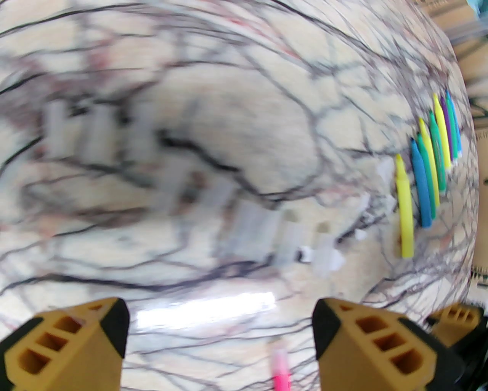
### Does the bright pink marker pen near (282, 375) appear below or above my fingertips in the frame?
below

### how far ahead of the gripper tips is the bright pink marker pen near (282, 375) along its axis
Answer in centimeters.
approximately 1.5 centimeters

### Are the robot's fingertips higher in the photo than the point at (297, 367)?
yes

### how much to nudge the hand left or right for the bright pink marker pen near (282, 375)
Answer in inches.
right 2.4 inches

